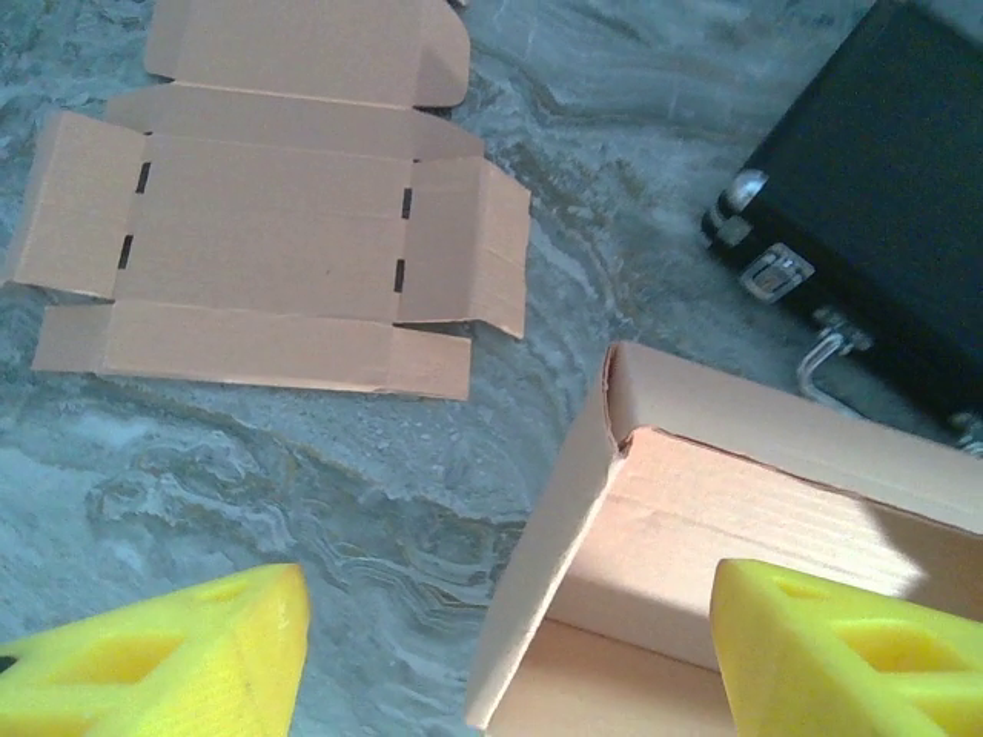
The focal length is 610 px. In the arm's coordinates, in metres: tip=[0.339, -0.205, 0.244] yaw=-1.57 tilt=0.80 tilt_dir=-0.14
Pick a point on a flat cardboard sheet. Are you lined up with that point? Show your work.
Flat cardboard sheet: pixel (275, 246)
Spot straight below the gripper: (441, 586)
Offset right in the image ~ -0.098 m
Offset up in the image ~ 0.174 m
Image right, in the arm's axes = (cos(yaw), sin(yaw)) = (cos(-1.57), sin(-1.57)) = (0.001, -1.000)
Image up, in the arm's axes = (-sin(yaw), cos(yaw)) = (1.000, 0.001)
Move = offset right * image right + offset up * image up = -0.098 * (0.001, -1.000) + 0.174 * (1.000, 0.001) = (0.174, 0.098) m
New position = tip + move = (0.339, -0.205) + (0.174, 0.098) = (0.513, -0.107) m
Distance to move = sqrt(0.174**2 + 0.098**2) = 0.200 m
Lined up (within 0.02 m)? 0.200 >= 0.02, so no
